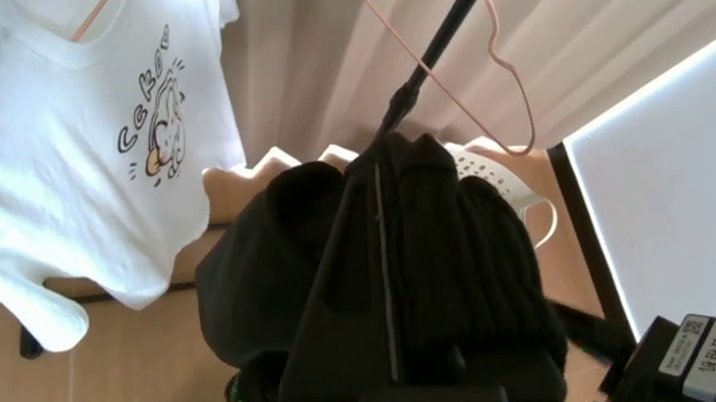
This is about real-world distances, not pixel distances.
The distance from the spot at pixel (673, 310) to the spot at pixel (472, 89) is 0.9 m.
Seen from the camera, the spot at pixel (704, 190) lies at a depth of 1.2 m.
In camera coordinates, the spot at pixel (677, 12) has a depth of 1.0 m.
